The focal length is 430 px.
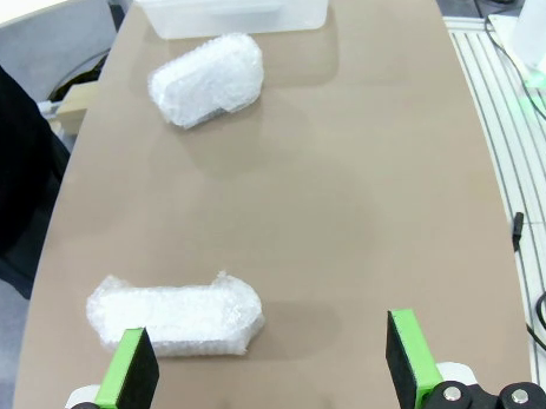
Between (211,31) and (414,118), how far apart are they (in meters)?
0.362

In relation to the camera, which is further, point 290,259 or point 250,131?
point 250,131

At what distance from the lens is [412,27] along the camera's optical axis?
65.7 centimetres

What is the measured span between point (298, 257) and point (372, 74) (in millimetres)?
307

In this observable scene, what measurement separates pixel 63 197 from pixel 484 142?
58.9cm

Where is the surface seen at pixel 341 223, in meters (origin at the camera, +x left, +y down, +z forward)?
(-0.080, 0.022, 0.495)

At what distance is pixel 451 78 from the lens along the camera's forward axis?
1.945ft

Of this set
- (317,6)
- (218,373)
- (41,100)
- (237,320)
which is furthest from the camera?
(41,100)

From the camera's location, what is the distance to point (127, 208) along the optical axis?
53.7 cm

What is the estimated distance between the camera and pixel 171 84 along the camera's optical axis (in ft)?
1.724

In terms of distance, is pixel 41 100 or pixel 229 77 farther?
pixel 41 100

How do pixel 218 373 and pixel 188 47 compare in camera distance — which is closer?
pixel 218 373

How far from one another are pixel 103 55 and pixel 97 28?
0.987ft

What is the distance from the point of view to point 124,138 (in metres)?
0.598

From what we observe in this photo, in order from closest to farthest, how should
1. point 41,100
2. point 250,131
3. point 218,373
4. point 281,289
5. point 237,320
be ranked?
point 237,320 < point 218,373 < point 281,289 < point 250,131 < point 41,100

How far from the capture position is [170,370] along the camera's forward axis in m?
0.428

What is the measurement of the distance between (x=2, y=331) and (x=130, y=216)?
1380 mm

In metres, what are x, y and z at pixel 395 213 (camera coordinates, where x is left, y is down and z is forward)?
(-0.145, 0.011, 0.493)

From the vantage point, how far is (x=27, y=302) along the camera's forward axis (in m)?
1.500

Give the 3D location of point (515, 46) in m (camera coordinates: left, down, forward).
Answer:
(-0.515, -0.335, 0.765)

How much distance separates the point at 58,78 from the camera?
6.714 ft

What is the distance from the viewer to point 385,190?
0.510m

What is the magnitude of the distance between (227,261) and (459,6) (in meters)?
2.157
